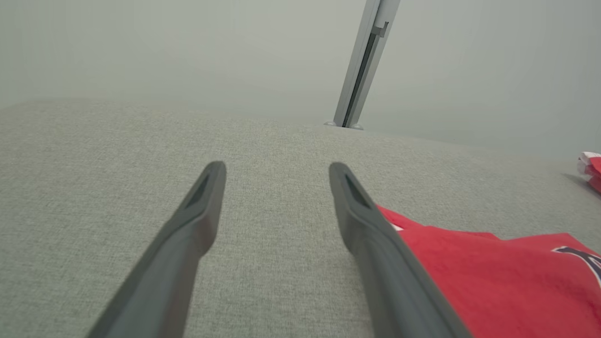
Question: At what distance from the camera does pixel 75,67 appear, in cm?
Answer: About 61.8 centimeters.

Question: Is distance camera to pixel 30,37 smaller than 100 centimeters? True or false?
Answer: True.

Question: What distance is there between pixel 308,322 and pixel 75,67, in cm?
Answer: Best guess: 78.4 centimeters.

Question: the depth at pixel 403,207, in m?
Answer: Maybe 0.283 meters.

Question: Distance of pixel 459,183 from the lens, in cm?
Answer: About 34.2 centimeters from the camera.

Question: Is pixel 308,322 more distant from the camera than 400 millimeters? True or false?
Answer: False.

